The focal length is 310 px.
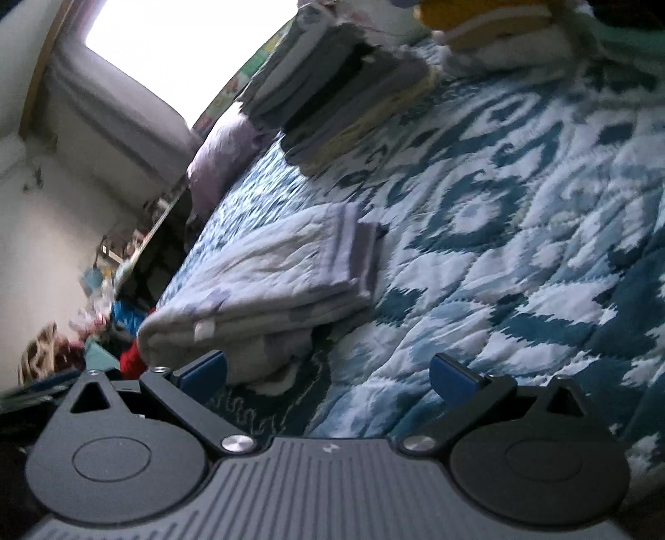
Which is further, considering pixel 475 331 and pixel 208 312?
pixel 208 312

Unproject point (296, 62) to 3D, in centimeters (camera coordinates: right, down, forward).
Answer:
(-5.0, -33.7, 38.8)

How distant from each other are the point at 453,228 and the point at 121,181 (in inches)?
96.74

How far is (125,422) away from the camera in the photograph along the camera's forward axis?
0.054 meters

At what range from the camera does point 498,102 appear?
0.766ft

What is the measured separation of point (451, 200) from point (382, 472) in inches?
8.02

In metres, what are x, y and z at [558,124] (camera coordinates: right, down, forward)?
(0.170, -0.116, 0.161)

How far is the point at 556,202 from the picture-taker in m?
0.140

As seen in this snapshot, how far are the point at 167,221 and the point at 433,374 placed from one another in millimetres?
2237

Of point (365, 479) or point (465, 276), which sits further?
point (465, 276)

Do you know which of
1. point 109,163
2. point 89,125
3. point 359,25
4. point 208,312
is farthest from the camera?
point 109,163

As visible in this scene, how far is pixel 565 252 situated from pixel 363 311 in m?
0.138

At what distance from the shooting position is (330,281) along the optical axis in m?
0.215

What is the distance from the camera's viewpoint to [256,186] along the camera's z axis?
0.854 meters

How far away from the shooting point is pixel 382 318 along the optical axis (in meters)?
0.199

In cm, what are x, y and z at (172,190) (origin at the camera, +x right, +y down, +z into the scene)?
(-106.6, -61.3, 185.0)

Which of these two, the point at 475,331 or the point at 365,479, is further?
the point at 475,331

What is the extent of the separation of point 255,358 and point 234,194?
1016mm

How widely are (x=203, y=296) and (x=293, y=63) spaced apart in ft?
1.240

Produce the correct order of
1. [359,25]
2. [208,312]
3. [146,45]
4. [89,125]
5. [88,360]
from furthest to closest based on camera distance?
[89,125], [146,45], [88,360], [359,25], [208,312]

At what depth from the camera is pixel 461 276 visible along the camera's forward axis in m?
0.171

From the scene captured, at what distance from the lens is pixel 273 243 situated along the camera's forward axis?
26.7 cm

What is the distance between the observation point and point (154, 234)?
1.641 meters
